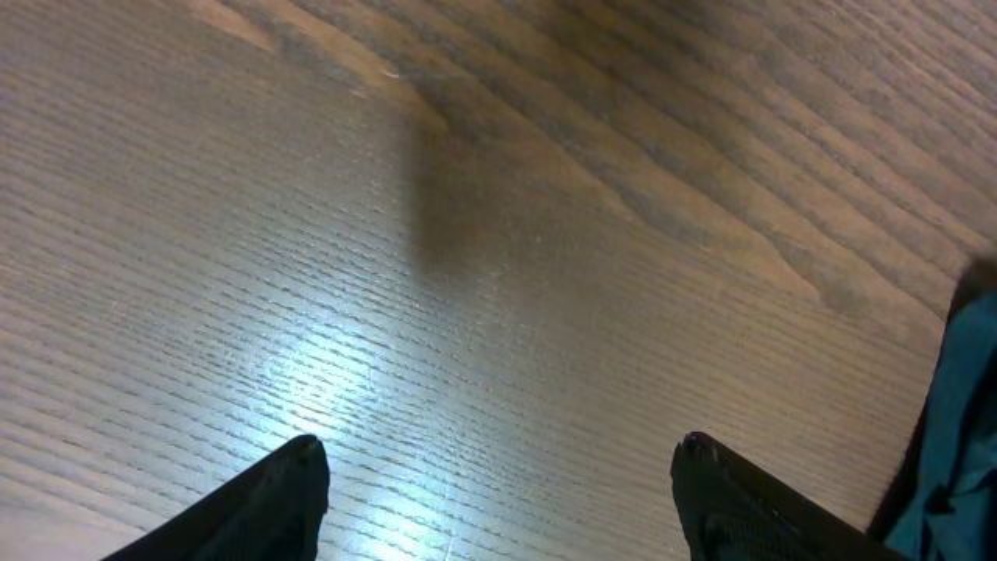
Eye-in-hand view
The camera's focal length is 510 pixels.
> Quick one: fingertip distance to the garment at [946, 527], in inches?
Something like 10.1 in.
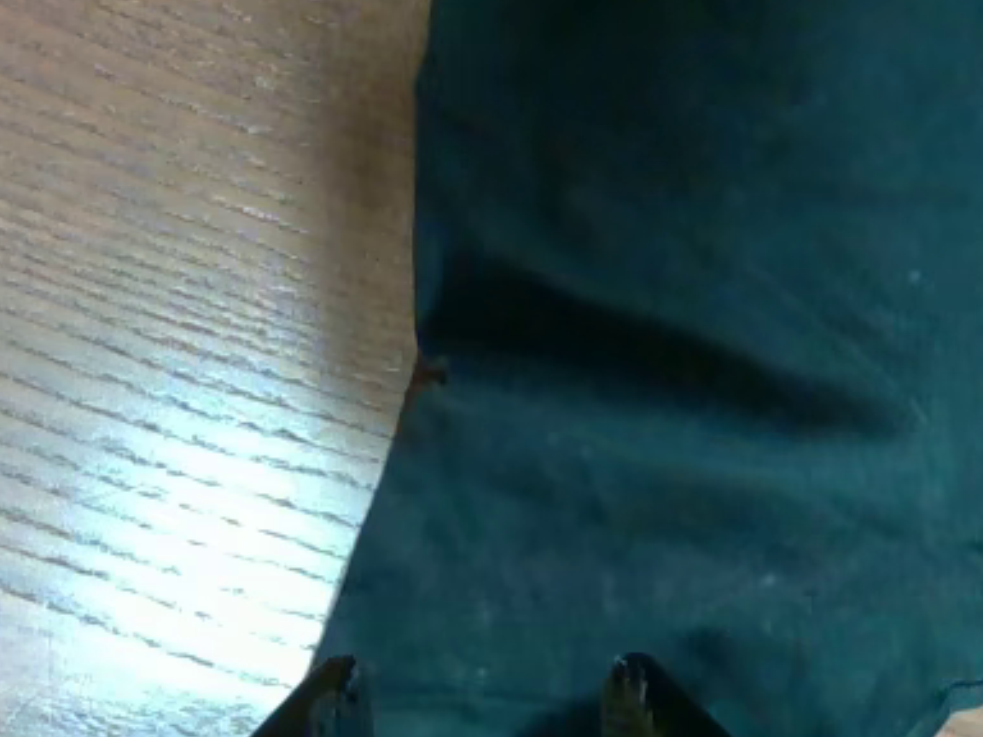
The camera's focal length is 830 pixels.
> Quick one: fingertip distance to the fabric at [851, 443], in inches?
Something like 4.6 in.
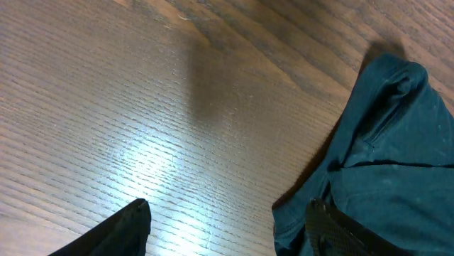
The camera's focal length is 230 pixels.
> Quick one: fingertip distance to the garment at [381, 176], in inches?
Something like 7.0 in.
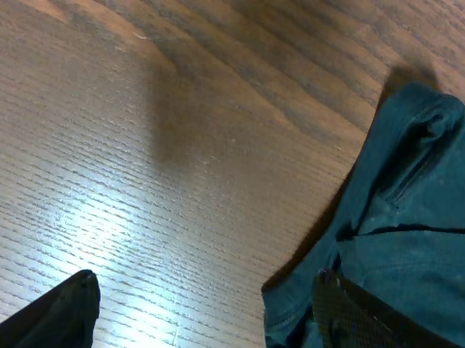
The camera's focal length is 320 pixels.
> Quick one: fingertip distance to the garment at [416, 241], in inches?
Something like 7.0 in.
